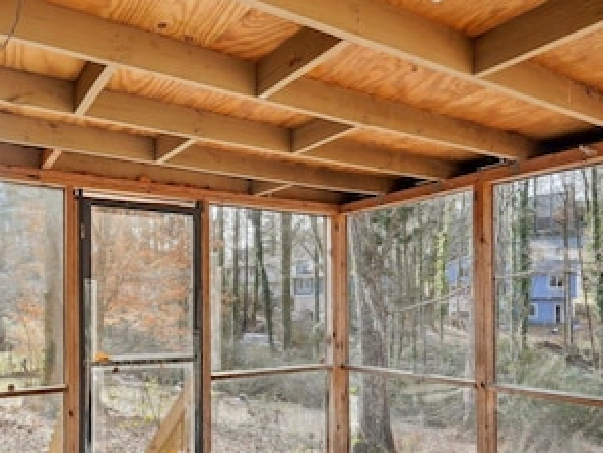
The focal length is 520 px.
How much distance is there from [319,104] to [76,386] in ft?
8.12

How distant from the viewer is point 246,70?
90.8 inches

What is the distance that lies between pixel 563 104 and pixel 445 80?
0.53 m

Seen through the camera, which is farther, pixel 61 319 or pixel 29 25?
pixel 61 319

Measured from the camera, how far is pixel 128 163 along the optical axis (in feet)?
12.2

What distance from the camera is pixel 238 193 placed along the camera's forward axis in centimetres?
426

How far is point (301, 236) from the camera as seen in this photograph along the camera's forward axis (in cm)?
517

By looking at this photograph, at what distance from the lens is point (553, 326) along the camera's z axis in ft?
17.0

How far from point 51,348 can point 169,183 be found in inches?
57.7

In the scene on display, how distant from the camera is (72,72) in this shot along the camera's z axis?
235 cm

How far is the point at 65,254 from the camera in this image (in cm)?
348

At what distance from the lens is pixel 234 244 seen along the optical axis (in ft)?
14.9

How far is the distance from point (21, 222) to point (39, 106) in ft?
4.46

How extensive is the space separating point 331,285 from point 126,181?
82.8 inches

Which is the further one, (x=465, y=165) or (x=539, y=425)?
(x=539, y=425)

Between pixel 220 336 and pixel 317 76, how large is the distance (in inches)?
95.6

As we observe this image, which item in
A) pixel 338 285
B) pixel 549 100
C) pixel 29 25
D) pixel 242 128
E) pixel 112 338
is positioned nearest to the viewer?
pixel 29 25

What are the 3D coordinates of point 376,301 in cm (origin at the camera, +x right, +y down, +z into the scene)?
(84, 90, 611)

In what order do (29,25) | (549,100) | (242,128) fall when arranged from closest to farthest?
(29,25)
(549,100)
(242,128)

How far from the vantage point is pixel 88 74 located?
2269mm

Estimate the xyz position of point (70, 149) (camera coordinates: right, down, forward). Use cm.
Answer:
(-134, -43, 297)

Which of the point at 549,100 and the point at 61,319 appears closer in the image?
the point at 549,100

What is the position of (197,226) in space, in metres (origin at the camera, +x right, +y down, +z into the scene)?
(-0.83, 0.02, 4.07)
